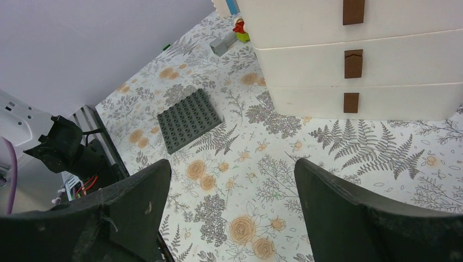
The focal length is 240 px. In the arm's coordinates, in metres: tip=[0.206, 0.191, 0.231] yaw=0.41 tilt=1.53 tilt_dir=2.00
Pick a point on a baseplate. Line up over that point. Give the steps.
Baseplate: pixel (189, 120)
Spot straight below the gripper: (295, 242)
Gap right in the image ≈ -0.188 m
Gap up in the image ≈ 0.262 m
Image right, in the arm's axes = (cos(yaw), sin(yaw)) = (cos(0.41), sin(0.41)) = (0.917, 0.399)
Image up, in the arm's axes = (-sin(yaw), cos(yaw)) = (-0.399, 0.917)
Move = gap right × image right + gap up × image up = -0.188 × (0.917, 0.399) + 0.262 × (-0.399, 0.917) = (-0.277, 0.165) m
Target = tip + move = (0.206, 0.191) + (-0.277, 0.165) = (-0.071, 0.356) m
Length of the move = √((-0.277)² + 0.165²) = 0.322 m
Lined up to begin with (within 0.02 m)? 0.322 ≥ 0.02, so no
